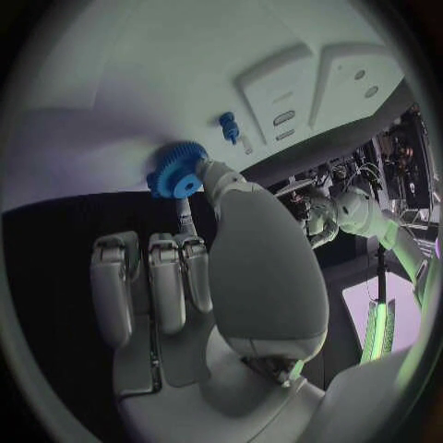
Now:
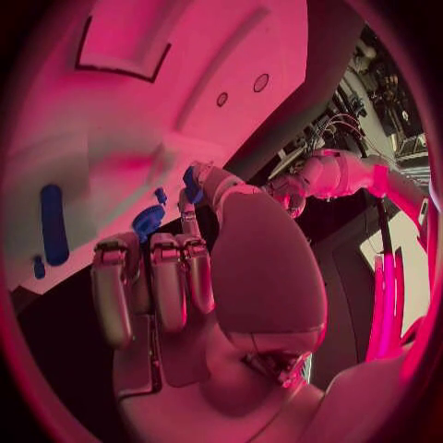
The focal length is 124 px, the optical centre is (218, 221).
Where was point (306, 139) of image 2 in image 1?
[318, 174]
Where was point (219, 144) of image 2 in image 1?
[309, 118]
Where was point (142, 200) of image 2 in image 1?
[200, 114]
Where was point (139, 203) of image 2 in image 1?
[193, 115]
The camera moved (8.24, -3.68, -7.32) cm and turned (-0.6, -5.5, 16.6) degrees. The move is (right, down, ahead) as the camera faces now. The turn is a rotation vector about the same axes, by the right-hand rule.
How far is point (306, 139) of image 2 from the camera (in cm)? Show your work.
In image 1: (318, 174)
Lens distortion: too large to triangulate
Depth ≈ 104.5 cm
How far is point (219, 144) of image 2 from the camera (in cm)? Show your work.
In image 1: (309, 118)
Lens distortion: too large to triangulate
Depth ≈ 16.6 cm
